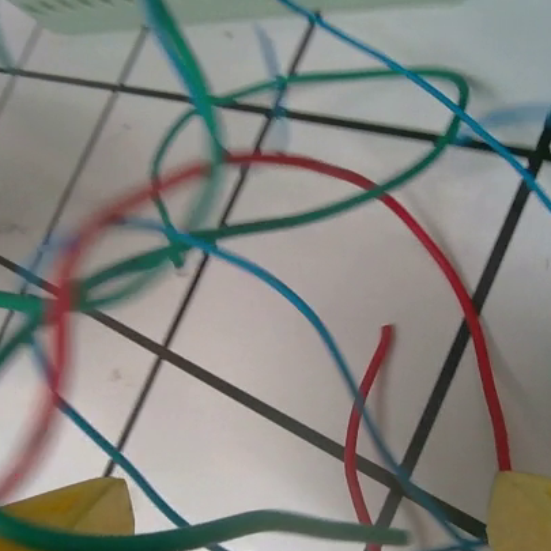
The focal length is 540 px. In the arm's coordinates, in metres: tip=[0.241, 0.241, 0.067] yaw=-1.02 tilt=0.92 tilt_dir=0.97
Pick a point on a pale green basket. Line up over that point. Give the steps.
Pale green basket: pixel (72, 3)
Spot straight below the gripper: (415, 501)
Error right in the picture ≈ -0.137 m
Error up in the picture ≈ 0.225 m
Picture right, in the arm's axes = (cos(yaw), sin(yaw)) = (cos(-1.02), sin(-1.02)) = (0.523, -0.852)
Picture up, in the arm's axes = (-sin(yaw), cos(yaw)) = (0.852, 0.523)
Move = error right × picture right + error up × picture up = -0.137 × (0.523, -0.852) + 0.225 × (0.852, 0.523) = (0.120, 0.234) m
New position = tip + move = (0.241, 0.241) + (0.120, 0.234) = (0.361, 0.475) m
Distance to move = √(0.120² + 0.234²) = 0.263 m
Lined up before the move (within 0.02 m)? 0.263 ≥ 0.02, so no
